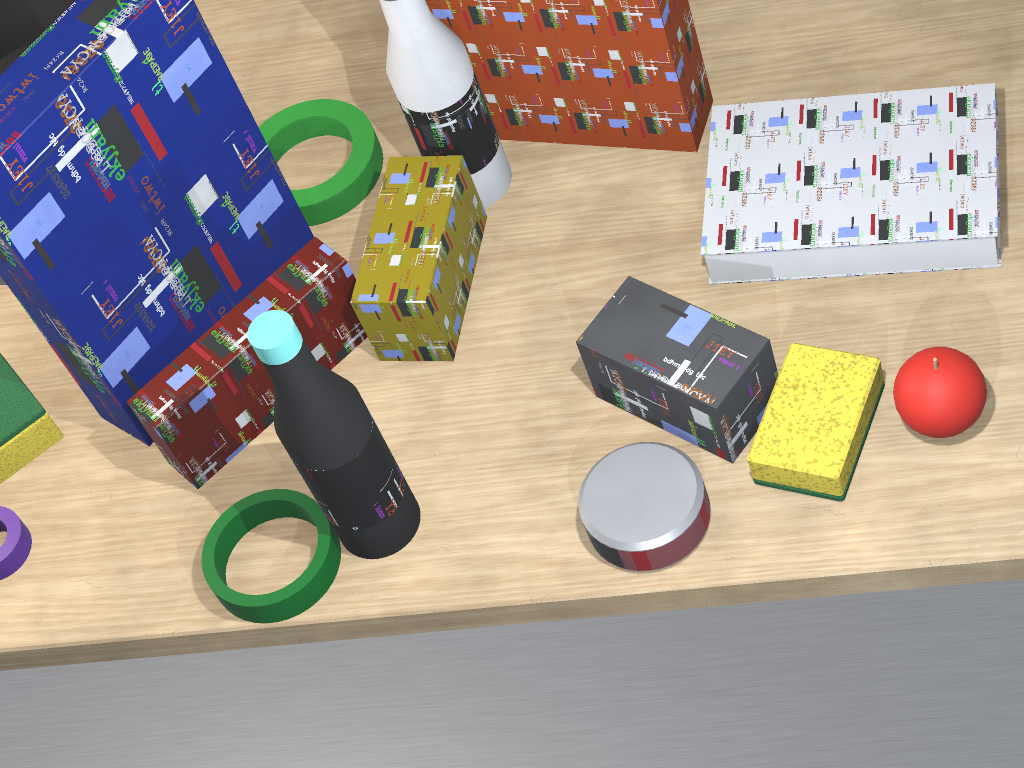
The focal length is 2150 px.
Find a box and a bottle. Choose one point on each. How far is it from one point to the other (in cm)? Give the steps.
Box: at (230, 377), depth ≈ 152.3 cm
Bottle: at (335, 443), depth ≈ 137.9 cm
Difference in the image plane ≈ 9.6 cm
Depth difference = 152.3 - 137.9 = 14.4 cm
Total distance = √(difference in the image plane² + depth difference²) = √(9.6² + 14.4²) = 17.3 cm
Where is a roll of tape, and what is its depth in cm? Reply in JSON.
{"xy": [351, 174], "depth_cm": 167.1}
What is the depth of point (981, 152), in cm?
151.8
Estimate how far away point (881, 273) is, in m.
1.522
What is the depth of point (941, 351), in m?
1.410
